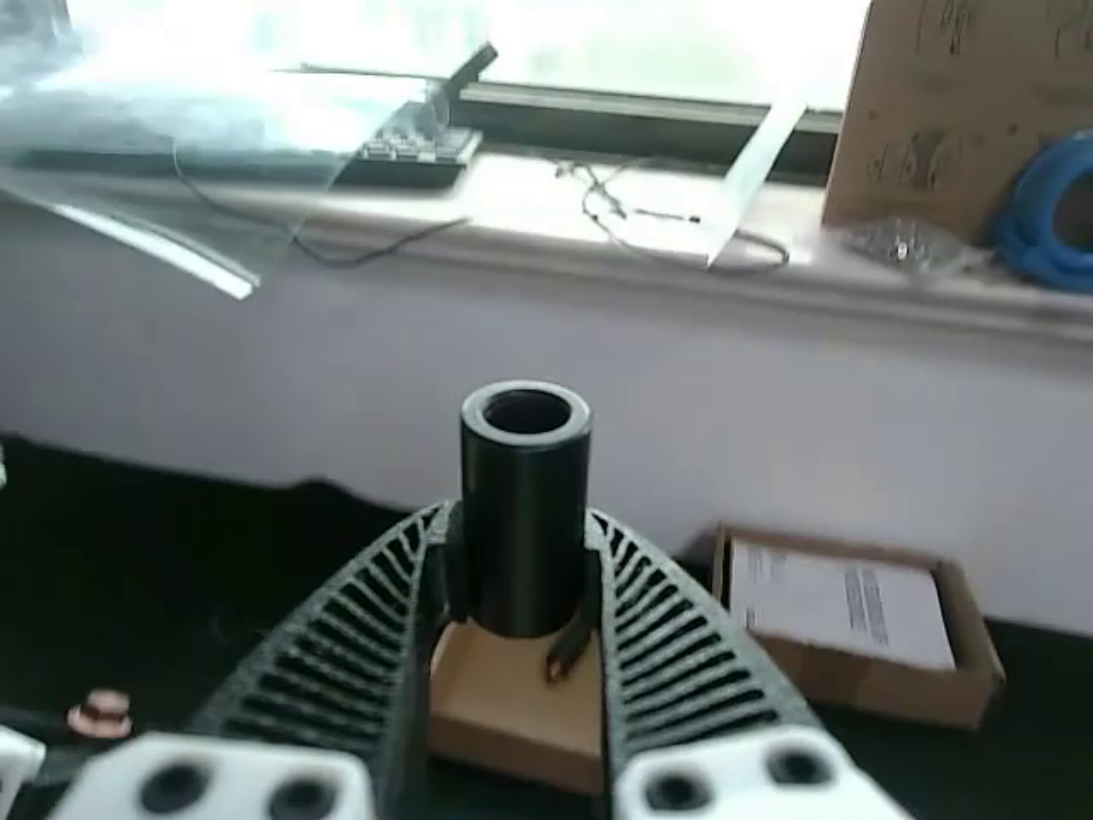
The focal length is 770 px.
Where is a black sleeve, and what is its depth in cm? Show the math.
Pixel: (525, 497)
Endpoints: (526, 380), (526, 638)
Apparent size = 638 − 380 = 258 px
True size ≈ 4.3 cm
Distance from the camera = focal length × true size / apparent size = 770 × 4.3 / 258 = 12.8 cm
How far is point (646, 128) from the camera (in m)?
0.67
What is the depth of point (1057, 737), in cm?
50.8
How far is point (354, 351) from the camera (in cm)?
63.7
